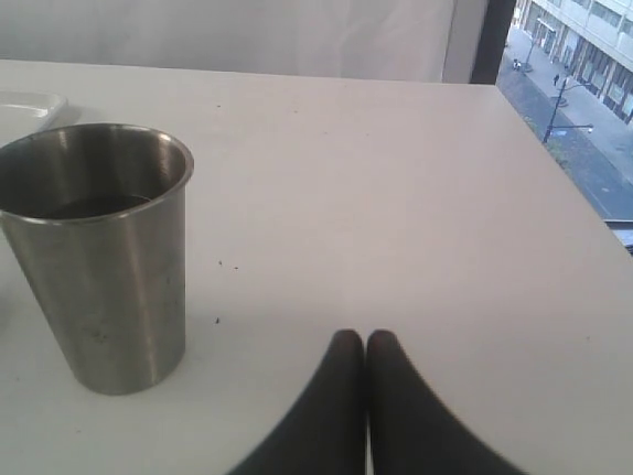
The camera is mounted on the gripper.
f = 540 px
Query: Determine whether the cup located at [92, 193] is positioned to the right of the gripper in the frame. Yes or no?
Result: no
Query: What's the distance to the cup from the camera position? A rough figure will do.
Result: around 30cm
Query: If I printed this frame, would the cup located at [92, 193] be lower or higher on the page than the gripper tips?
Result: higher
